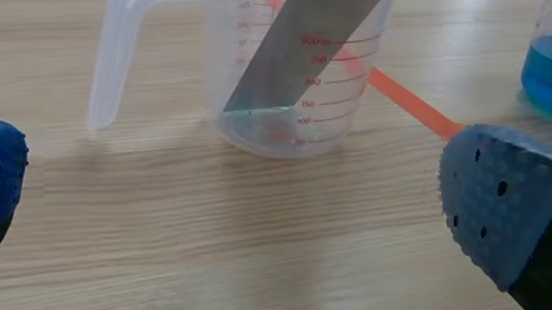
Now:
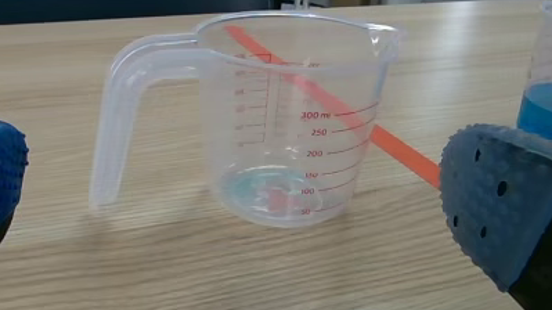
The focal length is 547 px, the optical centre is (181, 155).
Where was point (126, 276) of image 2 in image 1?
[120, 194]
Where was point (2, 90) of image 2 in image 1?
[6, 21]
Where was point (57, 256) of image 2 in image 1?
[53, 173]
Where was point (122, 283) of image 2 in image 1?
[115, 200]
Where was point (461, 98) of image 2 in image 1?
[468, 51]
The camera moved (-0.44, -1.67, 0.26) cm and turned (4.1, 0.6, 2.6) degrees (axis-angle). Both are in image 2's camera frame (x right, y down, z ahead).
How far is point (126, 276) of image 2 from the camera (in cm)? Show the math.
Same point in image 1: (120, 194)
Lens distortion: small
Corrected for the turn = (120, 194) rotated by (-4.1, -0.6, -2.6) degrees = (116, 237)
Shift in y = 237 - 276 = -39 px
Pixels from centre = 237 - 155 = 82 px
Depth = (focal length · move down - pixels from centre · move ahead) / shift = (547 · (-1.67) - 82 · 0.26) / (-39) = (-913.49 - 21.32) / (-39) = -934.81 / (-39) = 24.0 cm
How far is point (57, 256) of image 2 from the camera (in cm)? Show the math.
Same point in image 1: (53, 173)
Lens distortion: small
Corrected for the turn = (53, 173) rotated by (-4.1, -0.6, -2.6) degrees = (48, 218)
Shift in y = 218 - 256 = -38 px
Pixels from centre = 218 - 155 = 63 px
Depth = (focal length · move down - pixels from centre · move ahead) / shift = (547 · (-1.67) - 63 · 0.26) / (-38) = (-913.49 - 16.38) / (-38) = -929.87 / (-38) = 24.5 cm
